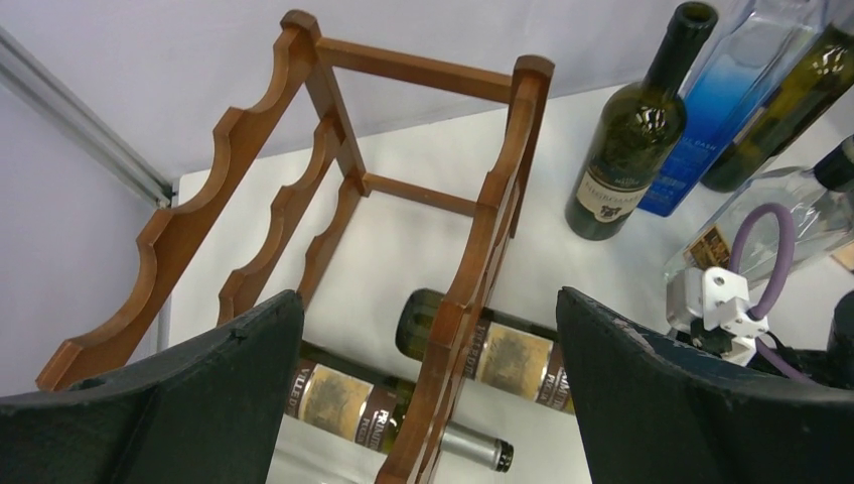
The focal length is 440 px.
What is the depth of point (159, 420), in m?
0.071
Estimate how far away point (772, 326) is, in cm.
49.1
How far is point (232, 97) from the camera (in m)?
0.552
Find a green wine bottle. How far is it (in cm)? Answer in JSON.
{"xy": [350, 400], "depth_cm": 40.8}
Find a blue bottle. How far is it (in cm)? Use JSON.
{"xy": [774, 27], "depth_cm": 32.7}
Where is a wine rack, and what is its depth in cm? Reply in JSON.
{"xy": [90, 353], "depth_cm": 26.1}
